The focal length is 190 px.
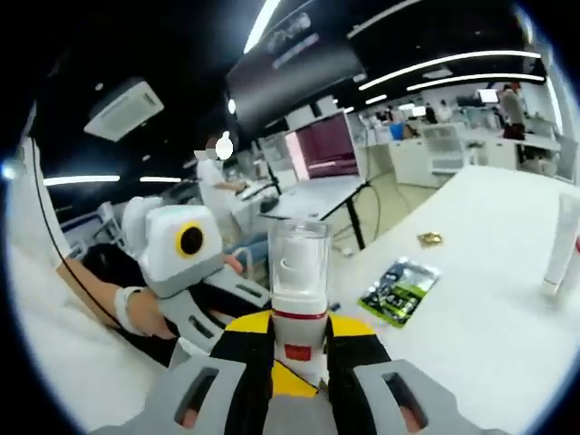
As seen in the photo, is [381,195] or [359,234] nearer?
[359,234]

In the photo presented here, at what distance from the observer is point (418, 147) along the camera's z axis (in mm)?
2119

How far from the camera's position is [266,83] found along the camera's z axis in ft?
1.80

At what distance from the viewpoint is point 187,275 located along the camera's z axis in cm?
13.0

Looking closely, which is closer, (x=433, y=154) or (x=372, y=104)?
(x=433, y=154)

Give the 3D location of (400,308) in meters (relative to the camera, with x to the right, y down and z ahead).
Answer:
(0.176, 0.147, 0.290)

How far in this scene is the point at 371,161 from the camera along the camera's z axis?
3372 mm

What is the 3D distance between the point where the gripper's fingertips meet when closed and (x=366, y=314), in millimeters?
241

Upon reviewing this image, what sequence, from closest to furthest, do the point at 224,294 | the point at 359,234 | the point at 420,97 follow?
the point at 224,294
the point at 359,234
the point at 420,97

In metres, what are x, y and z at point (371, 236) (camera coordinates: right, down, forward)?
(0.713, 0.106, 1.894)

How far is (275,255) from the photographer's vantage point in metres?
0.09

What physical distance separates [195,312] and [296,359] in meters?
0.08

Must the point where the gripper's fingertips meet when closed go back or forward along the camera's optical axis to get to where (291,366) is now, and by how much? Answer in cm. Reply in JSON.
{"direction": "back", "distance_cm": 2.8}

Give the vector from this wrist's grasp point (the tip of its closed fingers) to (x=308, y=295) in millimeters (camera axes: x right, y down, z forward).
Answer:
(-8, -23, -42)

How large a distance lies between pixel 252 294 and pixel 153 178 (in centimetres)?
483.2

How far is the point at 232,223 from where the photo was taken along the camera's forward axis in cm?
167.9

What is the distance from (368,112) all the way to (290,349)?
5.38 m

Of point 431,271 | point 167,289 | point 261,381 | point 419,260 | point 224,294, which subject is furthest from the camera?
point 419,260

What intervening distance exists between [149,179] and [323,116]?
4644 millimetres

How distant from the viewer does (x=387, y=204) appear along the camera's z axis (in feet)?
7.92

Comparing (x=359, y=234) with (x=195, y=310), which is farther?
(x=359, y=234)

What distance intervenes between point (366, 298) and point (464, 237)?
30.3 cm

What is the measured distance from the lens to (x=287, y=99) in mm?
538

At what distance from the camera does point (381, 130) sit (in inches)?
106.89

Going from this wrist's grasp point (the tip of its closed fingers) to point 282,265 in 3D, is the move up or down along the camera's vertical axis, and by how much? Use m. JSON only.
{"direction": "up", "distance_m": 0.037}

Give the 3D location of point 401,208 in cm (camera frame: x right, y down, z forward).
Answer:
(123.2, -22.3, 216.2)

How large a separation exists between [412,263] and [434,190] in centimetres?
249.4
